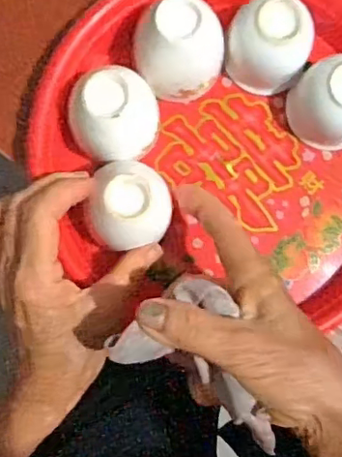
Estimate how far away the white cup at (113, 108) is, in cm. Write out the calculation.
Edges: (113, 65), (113, 161)
True size ≈ 5.8 cm
Apparent size = 161 - 65 = 96 px
Focal length ≈ 570 px
Distance from the camera = focal length · true size / apparent size = 570 · 5.8 / 96 = 34.4 cm
